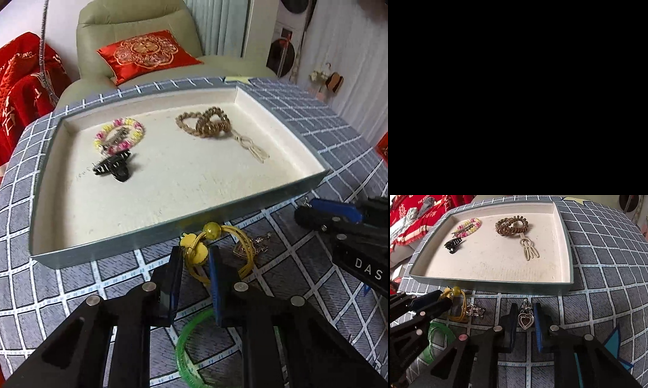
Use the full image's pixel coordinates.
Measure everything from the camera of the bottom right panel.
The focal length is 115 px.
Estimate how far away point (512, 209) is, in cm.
23.7
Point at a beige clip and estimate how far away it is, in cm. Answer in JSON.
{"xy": [530, 250], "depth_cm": 17.5}
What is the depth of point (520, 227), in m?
0.208
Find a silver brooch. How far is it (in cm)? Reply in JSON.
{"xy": [475, 311], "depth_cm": 13.2}
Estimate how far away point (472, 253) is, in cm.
18.5
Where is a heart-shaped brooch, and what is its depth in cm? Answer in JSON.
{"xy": [526, 319], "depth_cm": 12.4}
